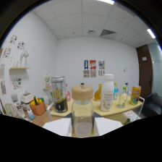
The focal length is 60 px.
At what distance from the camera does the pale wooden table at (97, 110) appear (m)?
Roughly 0.242 m from the viewpoint.

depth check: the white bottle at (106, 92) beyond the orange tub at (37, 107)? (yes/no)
No

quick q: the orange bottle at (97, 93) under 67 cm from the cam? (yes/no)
Yes

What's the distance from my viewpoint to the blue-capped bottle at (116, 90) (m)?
Somewhere near 0.314 m.

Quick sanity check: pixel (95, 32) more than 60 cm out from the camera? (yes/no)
Yes

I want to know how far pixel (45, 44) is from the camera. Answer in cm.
It's 121.1 cm away.

